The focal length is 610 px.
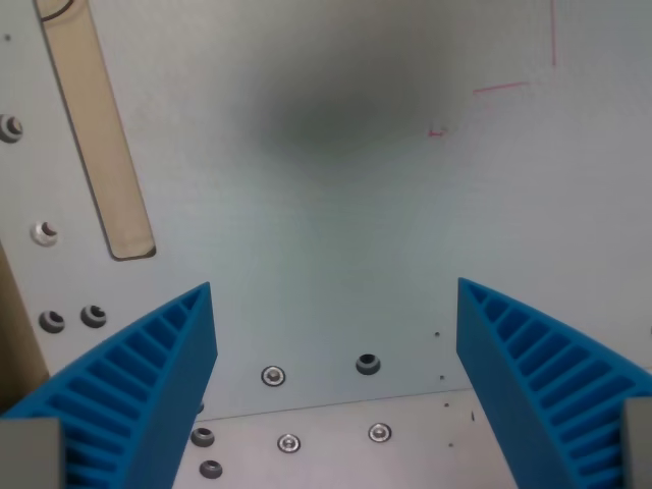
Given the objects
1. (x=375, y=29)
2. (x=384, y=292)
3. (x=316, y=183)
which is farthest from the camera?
(x=384, y=292)

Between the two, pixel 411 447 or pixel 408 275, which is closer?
pixel 408 275

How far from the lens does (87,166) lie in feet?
1.312

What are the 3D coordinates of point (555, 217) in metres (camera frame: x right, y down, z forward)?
(0.151, -0.022, 0.414)

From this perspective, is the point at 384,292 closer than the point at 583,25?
No

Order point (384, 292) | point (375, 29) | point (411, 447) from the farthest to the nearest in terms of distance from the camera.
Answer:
point (411, 447) > point (384, 292) > point (375, 29)

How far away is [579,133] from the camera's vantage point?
0.393 m

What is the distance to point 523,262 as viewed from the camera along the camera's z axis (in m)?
0.426

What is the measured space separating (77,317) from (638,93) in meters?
0.401

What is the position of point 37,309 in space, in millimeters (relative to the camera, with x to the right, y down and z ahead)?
(-206, 41, 439)

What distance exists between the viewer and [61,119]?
1.276 feet

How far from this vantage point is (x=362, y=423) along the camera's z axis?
470mm

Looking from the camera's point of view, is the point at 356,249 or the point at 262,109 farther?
the point at 356,249

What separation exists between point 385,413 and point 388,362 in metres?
0.043

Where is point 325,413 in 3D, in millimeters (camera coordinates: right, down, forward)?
(-3, 123, 468)

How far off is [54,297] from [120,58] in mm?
175

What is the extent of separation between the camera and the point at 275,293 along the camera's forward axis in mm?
433

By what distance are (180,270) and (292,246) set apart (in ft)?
0.262

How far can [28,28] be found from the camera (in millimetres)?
368

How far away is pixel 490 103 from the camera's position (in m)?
0.385

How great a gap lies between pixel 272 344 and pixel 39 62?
23.8 cm

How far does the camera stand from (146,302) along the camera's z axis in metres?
0.436

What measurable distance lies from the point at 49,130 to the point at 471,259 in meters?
0.288
